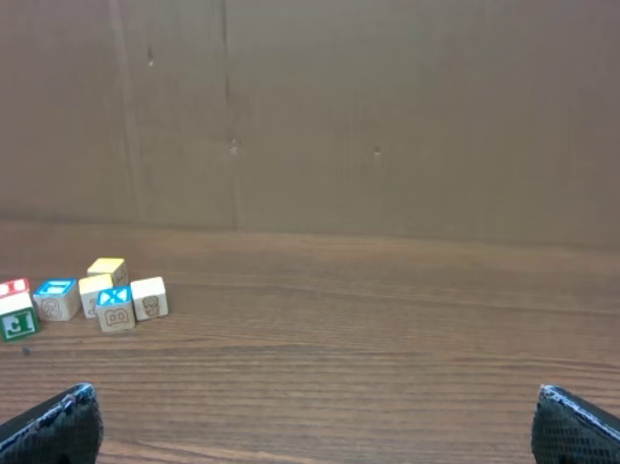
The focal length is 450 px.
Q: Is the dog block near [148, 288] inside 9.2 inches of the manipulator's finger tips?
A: nope
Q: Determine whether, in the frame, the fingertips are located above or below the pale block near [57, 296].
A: The fingertips appear below the pale block near [57, 296] in the frame.
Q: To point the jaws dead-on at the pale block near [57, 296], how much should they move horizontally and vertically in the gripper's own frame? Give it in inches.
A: The sideways and vertical offset from the gripper's axis to the pale block near [57, 296] is 9.8 inches to the left and 5.9 inches down.
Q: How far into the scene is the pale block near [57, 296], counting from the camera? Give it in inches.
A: The pale block near [57, 296] is at a depth of 16.8 inches.
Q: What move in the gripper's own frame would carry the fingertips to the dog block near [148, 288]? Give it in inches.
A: The fingertips will meet the dog block near [148, 288] after a gripper-frame move of 6.6 inches to the left, 5.9 inches down and 12.2 inches forward.
